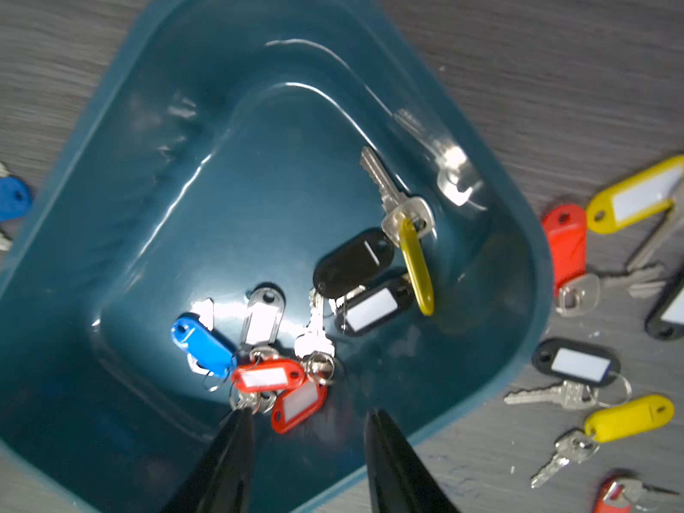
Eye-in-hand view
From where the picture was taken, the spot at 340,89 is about 13.5 cm away.
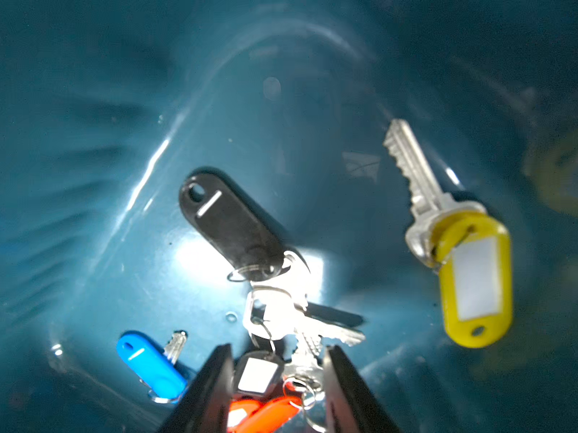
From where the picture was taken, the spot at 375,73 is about 7.4 cm away.
